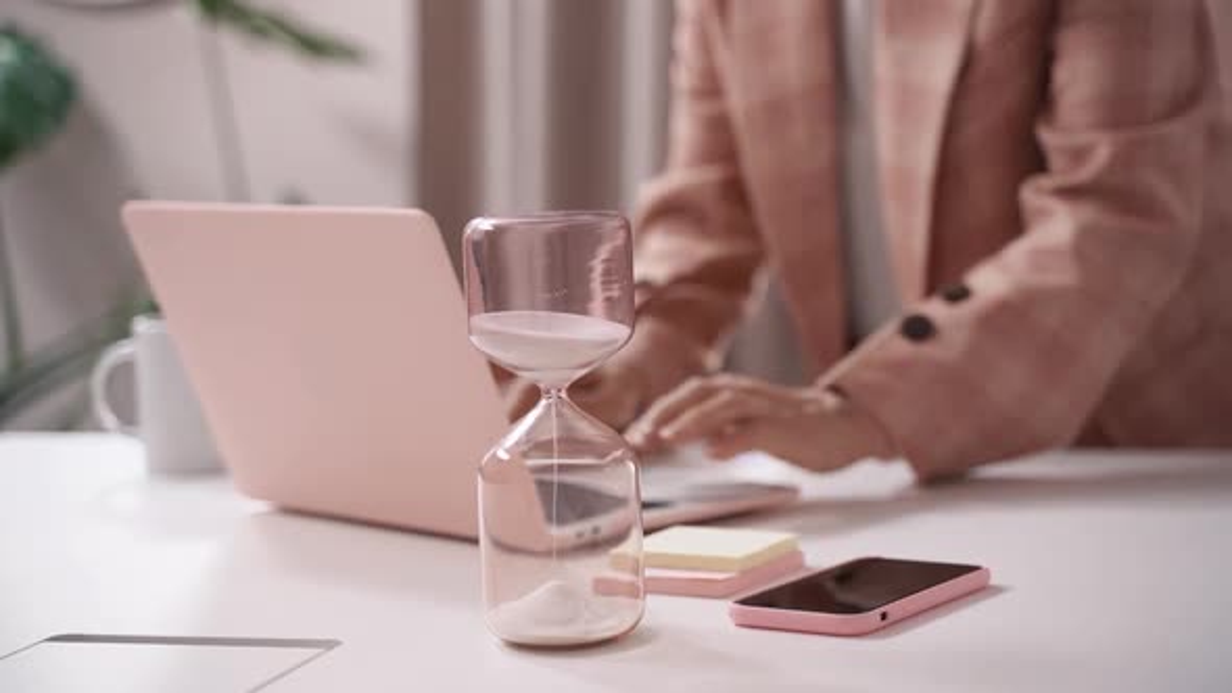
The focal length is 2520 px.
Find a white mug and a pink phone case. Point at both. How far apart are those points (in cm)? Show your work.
White mug: at (157, 401), depth ≈ 163.6 cm
Pink phone case: at (859, 618), depth ≈ 114.4 cm
Gap across the image ≈ 41.8 cm
Depth gap = 163.6 - 114.4 = 49.2 cm
Straight-line distance = √(gap across the image² + depth gap²) = √(41.8² + 49.2²) = 64.6 cm
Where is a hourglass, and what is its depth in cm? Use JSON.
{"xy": [556, 443], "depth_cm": 114.9}
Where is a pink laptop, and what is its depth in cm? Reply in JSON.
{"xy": [356, 366], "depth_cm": 135.5}
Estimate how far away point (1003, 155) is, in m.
1.873
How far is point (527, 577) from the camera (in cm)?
115.8
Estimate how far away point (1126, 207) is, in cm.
168.9
